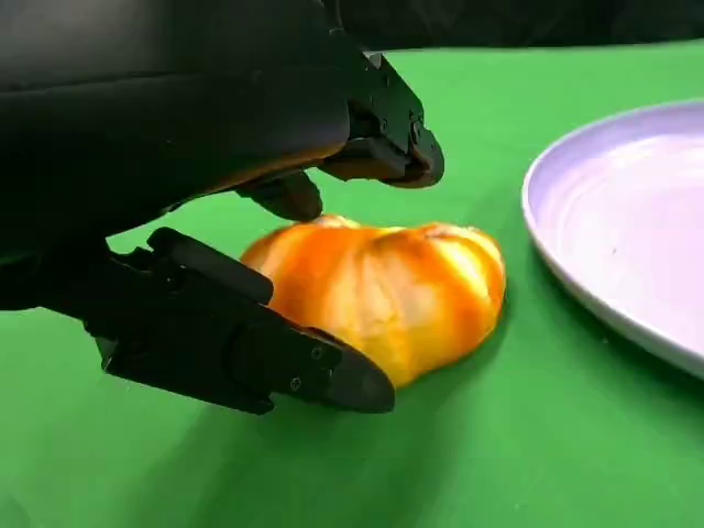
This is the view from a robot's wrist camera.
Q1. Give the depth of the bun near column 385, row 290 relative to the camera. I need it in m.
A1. 0.137

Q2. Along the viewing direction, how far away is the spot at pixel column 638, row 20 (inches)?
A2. 29.6

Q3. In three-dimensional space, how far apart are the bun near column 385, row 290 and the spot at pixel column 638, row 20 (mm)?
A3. 900

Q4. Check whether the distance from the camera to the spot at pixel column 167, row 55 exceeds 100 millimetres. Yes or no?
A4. no

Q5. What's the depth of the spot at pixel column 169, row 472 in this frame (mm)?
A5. 143

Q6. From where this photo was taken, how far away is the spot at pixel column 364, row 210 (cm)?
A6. 25.4

